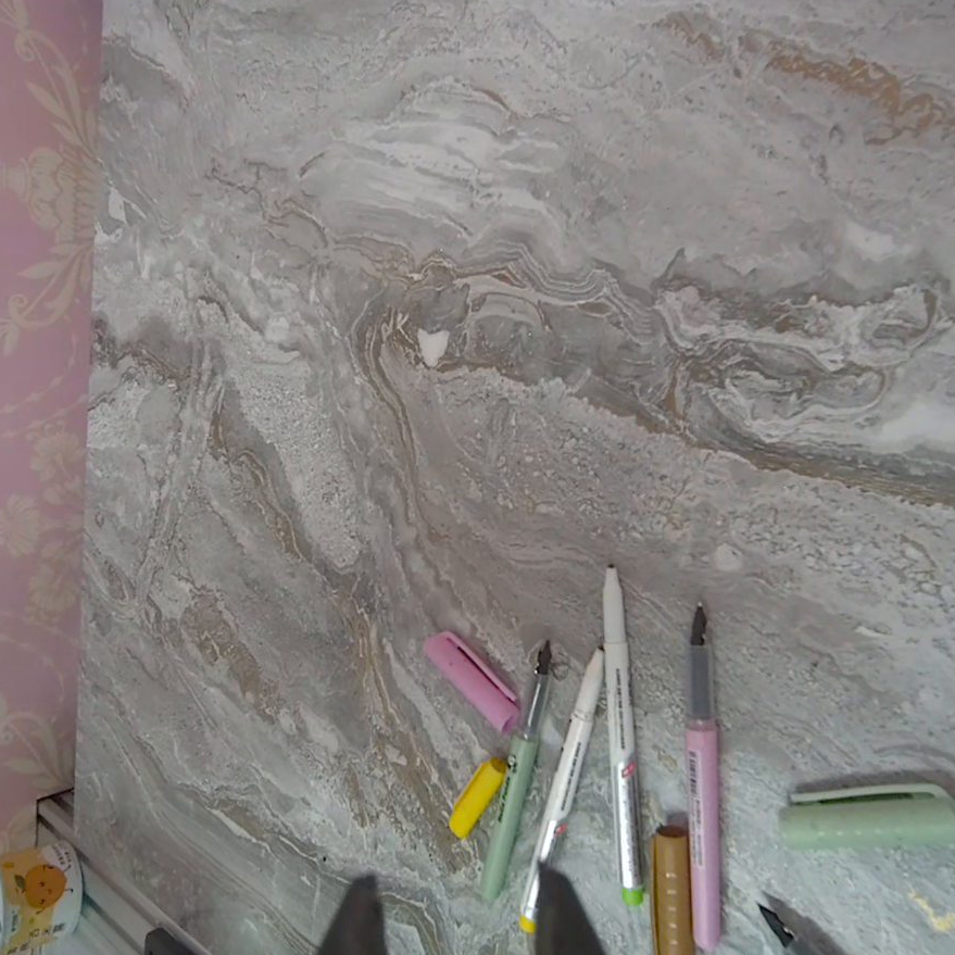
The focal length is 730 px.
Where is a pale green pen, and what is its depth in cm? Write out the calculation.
Location: (523, 756)
Edges: (491, 901), (548, 642)
Size in pixels = √((548 − 491)² + (901 − 642)²) = 265 px
Actual size ≈ 12.2 cm
Depth = focal length × actual size ÷ size in pixels = 730 × 12.2 ÷ 265 = 33.6 cm
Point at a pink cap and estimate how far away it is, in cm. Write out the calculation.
Location: (479, 685)
Edges: (433, 636), (514, 720)
Size in pixels = √((514 − 433)² + (720 − 636)²) = 117 px
Actual size ≈ 5.5 cm
Depth = focal length × actual size ÷ size in pixels = 730 × 5.5 ÷ 117 = 34.3 cm
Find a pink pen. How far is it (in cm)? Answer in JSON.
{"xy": [703, 739], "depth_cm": 28.0}
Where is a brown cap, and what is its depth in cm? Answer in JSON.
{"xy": [667, 847], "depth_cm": 28.9}
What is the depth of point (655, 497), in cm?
30.2
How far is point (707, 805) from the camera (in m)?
0.279
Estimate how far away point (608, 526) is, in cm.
31.6
